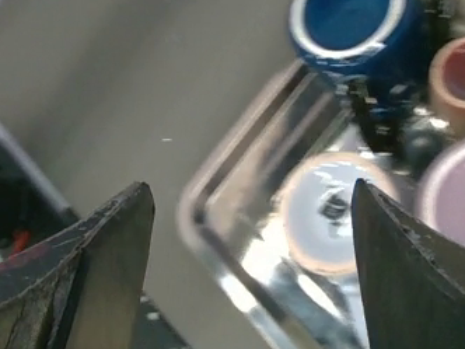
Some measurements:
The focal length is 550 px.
1. distance from fingertips to the tray at (x=308, y=318)? [millimetres] Digits only.
251
